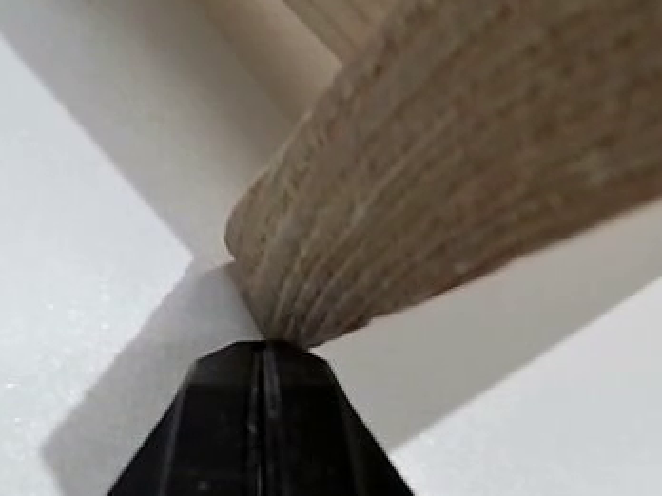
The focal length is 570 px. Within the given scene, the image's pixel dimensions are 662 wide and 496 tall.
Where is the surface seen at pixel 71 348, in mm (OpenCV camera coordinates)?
(-43, 16, 90)

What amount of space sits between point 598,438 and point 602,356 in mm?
18

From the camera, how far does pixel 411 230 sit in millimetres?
66

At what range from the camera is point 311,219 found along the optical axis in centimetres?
7.5

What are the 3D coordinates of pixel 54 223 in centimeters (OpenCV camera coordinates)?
(-4.9, -0.5, 9.9)

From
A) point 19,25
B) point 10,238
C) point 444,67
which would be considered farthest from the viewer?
point 19,25

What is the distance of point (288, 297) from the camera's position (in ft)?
0.283

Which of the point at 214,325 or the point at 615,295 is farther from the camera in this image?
the point at 615,295

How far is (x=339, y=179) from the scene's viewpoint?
0.227 feet

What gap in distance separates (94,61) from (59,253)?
4.5 cm

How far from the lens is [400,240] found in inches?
2.66

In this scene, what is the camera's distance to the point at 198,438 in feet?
0.205

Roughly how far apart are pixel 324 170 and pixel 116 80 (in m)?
0.069

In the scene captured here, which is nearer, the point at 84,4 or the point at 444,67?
the point at 444,67

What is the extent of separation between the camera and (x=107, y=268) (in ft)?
0.323

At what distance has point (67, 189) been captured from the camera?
0.339 feet

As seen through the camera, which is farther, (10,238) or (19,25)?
(19,25)

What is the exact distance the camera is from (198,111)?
122 millimetres

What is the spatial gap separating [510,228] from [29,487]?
2.95 inches

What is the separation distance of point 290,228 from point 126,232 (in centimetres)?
3.9

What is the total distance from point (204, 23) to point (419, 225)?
0.298ft

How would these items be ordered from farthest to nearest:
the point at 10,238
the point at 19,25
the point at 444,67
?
1. the point at 19,25
2. the point at 10,238
3. the point at 444,67

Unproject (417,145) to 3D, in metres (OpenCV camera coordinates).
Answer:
(0.009, -0.010, 0.064)
